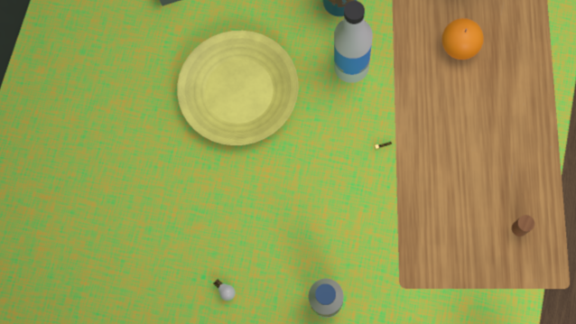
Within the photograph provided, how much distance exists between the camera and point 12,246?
4.521 ft

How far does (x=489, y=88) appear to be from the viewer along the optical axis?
1398mm

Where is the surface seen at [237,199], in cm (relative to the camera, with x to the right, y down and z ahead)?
(-8.2, 6.2, 137.6)

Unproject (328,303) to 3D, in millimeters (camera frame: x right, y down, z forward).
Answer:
(58, 205, 1211)

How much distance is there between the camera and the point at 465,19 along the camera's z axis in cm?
137.4

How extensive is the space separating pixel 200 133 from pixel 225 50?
0.155m

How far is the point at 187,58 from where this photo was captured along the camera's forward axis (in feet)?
4.644

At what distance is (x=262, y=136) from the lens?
1.376 m

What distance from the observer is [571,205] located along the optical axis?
7.151 feet

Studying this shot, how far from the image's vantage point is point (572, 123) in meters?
2.233

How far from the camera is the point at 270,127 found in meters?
1.383

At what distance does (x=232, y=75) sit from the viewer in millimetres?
1425

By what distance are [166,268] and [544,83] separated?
0.701 metres

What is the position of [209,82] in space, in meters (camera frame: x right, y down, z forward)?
(-0.135, -0.136, 1.424)
